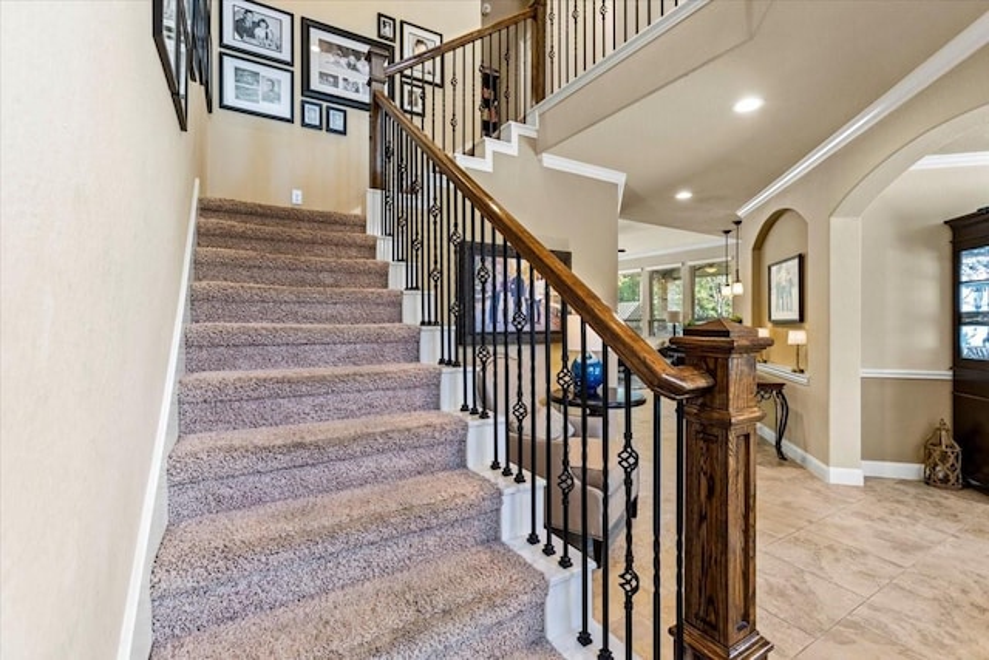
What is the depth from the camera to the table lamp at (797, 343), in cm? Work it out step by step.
Opposite edges: (796, 329), (796, 373)
Actual size across the line of sight ≈ 39.8 cm
Size in pixels = 373 - 329 = 44 px
Focal length ≈ 480 px
Depth = focal length · actual size / size in pixels = 480 · 39.8 / 44 = 434.2 cm
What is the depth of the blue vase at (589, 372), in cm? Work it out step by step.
Opposite edges: (588, 352), (588, 397)
Actual size across the line of sight ≈ 31.9 cm
Size in pixels = 397 - 352 = 45 px
Depth = focal length · actual size / size in pixels = 480 · 31.9 / 45 = 340.3 cm
